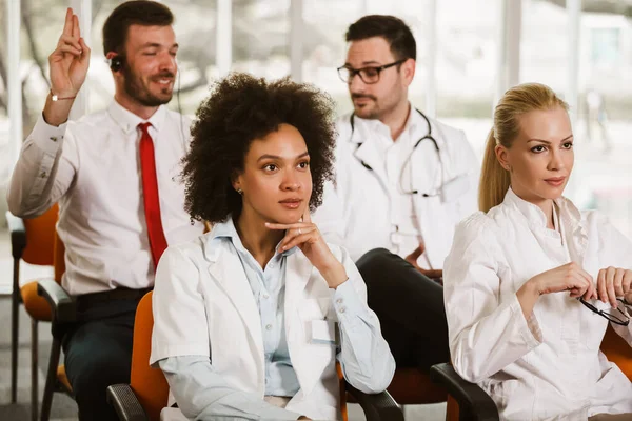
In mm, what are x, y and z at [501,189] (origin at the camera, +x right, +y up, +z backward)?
(502, 55, -2367)

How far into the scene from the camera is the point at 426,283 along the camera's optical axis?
2.75m

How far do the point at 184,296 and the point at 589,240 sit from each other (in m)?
1.05

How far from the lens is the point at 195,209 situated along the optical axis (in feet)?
7.24

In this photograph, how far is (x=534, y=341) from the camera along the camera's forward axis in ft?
6.63

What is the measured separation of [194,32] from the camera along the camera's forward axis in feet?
18.8

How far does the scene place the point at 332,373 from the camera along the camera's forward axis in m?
2.09

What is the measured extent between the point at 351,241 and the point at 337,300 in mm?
1349

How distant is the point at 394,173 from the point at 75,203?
4.03ft

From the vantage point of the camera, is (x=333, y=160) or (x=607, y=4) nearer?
(x=333, y=160)

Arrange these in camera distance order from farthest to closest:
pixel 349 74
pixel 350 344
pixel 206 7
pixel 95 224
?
pixel 206 7 → pixel 349 74 → pixel 95 224 → pixel 350 344

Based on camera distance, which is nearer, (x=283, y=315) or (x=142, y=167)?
(x=283, y=315)

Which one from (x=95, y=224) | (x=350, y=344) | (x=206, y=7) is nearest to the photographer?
(x=350, y=344)

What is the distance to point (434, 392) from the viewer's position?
2707mm

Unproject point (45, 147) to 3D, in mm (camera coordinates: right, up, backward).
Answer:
(-871, 202, -2826)

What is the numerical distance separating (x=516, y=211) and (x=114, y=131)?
1577 millimetres

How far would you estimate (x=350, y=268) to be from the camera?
7.02 feet

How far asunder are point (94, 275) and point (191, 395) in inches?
48.1

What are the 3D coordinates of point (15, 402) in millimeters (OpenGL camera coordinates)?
(-1297, -829, -3781)

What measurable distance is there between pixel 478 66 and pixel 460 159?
8.14 ft

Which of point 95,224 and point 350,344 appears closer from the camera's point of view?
point 350,344

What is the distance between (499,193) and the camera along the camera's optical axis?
2.37 meters

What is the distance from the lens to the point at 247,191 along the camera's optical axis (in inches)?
84.4
